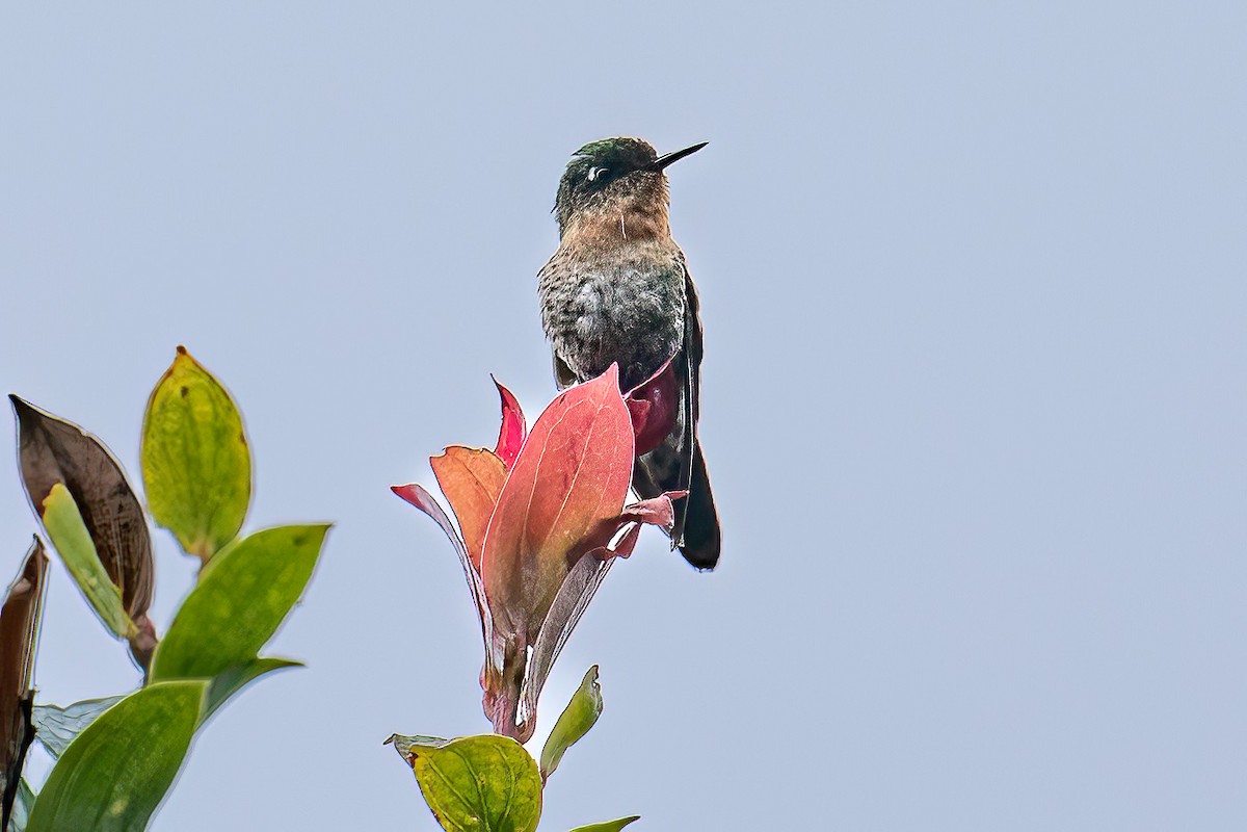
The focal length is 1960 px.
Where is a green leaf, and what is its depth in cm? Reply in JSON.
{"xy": [194, 459], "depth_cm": 37.2}
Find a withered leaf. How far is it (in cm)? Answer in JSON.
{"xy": [91, 498], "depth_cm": 36.4}
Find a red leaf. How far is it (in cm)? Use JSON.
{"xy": [556, 500], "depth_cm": 38.1}
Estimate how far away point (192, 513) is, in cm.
37.4
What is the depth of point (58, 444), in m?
0.360
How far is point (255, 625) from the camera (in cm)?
35.1
